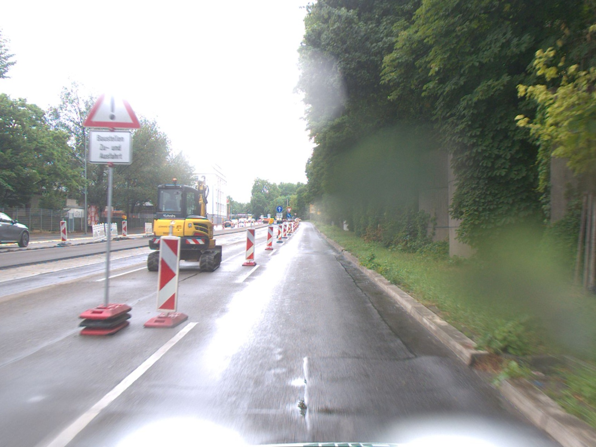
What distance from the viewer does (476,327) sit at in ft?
25.1

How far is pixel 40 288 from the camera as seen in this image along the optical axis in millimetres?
13356

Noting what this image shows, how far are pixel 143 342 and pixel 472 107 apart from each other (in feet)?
37.4

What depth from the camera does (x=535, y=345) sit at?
6.60 meters

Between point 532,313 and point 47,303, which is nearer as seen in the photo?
point 532,313

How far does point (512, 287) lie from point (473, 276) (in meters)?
2.49

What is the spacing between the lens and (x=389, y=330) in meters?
8.43

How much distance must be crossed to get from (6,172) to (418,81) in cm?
4449

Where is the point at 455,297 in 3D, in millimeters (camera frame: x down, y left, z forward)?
(1154, -2587, 9831)

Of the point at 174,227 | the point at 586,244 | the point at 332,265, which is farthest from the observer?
the point at 332,265

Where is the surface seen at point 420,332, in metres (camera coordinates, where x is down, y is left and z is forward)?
(1.47, -1.74, 8.50)

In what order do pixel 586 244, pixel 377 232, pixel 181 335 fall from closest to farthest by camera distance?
pixel 181 335 → pixel 586 244 → pixel 377 232

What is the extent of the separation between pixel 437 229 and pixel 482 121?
858cm

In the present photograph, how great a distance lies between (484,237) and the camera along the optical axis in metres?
17.7

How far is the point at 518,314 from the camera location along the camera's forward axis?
7.61m

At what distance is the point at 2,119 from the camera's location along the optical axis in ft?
181

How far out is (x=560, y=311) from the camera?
7.66 metres

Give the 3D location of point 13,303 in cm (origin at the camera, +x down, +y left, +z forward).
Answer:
(138, 518, 1116)

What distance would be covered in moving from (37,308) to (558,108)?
1048 cm

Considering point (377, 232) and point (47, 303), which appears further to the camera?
point (377, 232)

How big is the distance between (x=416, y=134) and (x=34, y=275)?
90.2 feet

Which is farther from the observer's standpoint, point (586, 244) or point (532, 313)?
point (586, 244)

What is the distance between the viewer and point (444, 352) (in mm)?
7332
